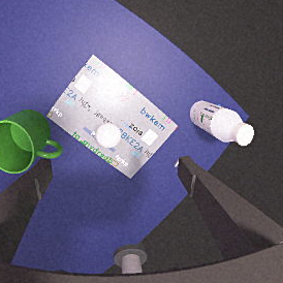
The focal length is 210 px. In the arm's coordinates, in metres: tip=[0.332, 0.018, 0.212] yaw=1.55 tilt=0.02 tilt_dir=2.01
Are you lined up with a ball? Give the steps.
Ball: pixel (108, 134)
Going straight down, the gripper lands at: (111, 116)
Offset right in the picture ≈ -0.008 m
Offset up in the picture ≈ -0.020 m
Picture right, in the arm's axes = (cos(yaw), sin(yaw)) = (cos(1.55), sin(1.55)) = (0.021, 1.000)
Picture up, in the arm's axes = (-sin(yaw), cos(yaw)) = (-1.000, 0.021)
Move = offset right × picture right + offset up × picture up = -0.008 × (0.021, 1.000) + (-0.020) × (-1.000, 0.021) = (0.020, -0.008) m
Goal = tip + move = (0.332, 0.018) + (0.020, -0.008) = (0.352, 0.010) m
Length of the move = √(0.020² + (-0.008)²) = 0.022 m
Lined up (within 0.02 m)? 0.022 ≥ 0.02, so no
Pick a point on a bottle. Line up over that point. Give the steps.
Bottle: pixel (221, 123)
Going straight down, the gripper lands at: (111, 116)
Offset right in the picture ≈ 0.161 m
Offset up in the picture ≈ 0.006 m (as if seen from straight overhead; perspective puts the point's pixel below the landing spot)
Picture right, in the arm's axes = (cos(yaw), sin(yaw)) = (cos(1.55), sin(1.55)) = (0.021, 1.000)
Picture up, in the arm's axes = (-sin(yaw), cos(yaw)) = (-1.000, 0.021)
Move = offset right × picture right + offset up × picture up = 0.161 × (0.021, 1.000) + 0.006 × (-1.000, 0.021) = (-0.003, 0.161) m
Goal = tip + move = (0.332, 0.018) + (-0.003, 0.161) = (0.329, 0.179) m
Length of the move = √((-0.003)² + 0.161²) = 0.161 m
Lined up to begin with (within 0.02 m)? 0.161 ≥ 0.02, so no
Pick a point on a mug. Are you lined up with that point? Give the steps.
Mug: pixel (17, 144)
Going straight down, the gripper lands at: (111, 116)
Offset right in the picture ≈ -0.198 m
Offset up in the picture ≈ -0.057 m
Picture right, in the arm's axes = (cos(yaw), sin(yaw)) = (cos(1.55), sin(1.55)) = (0.021, 1.000)
Picture up, in the arm's axes = (-sin(yaw), cos(yaw)) = (-1.000, 0.021)
Move = offset right × picture right + offset up × picture up = -0.198 × (0.021, 1.000) + (-0.057) × (-1.000, 0.021) = (0.053, -0.199) m
Goal = tip + move = (0.332, 0.018) + (0.053, -0.199) = (0.385, -0.181) m
Length of the move = √(0.053² + (-0.199)²) = 0.206 m
Lined up (within 0.02 m)? 0.206 ≥ 0.02, so no
